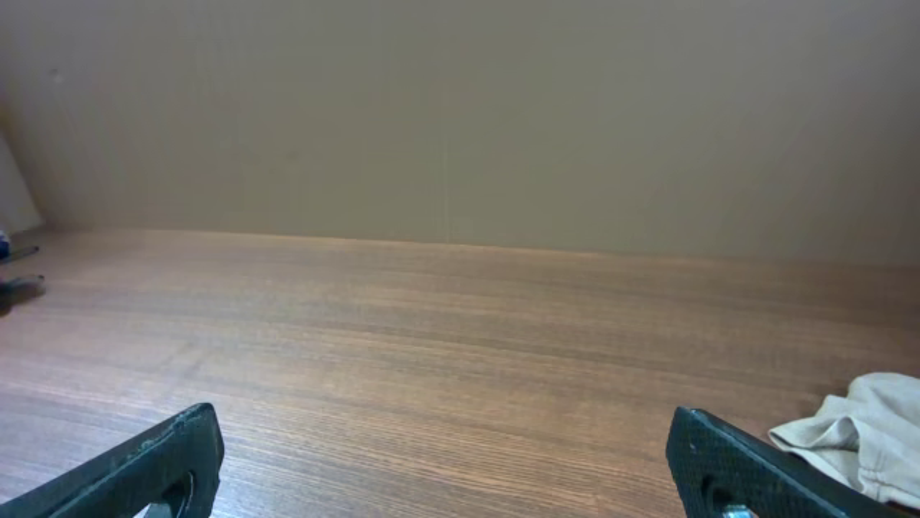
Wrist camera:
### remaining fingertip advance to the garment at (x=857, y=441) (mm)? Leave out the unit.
143

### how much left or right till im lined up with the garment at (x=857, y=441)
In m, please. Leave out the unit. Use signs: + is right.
+0.248

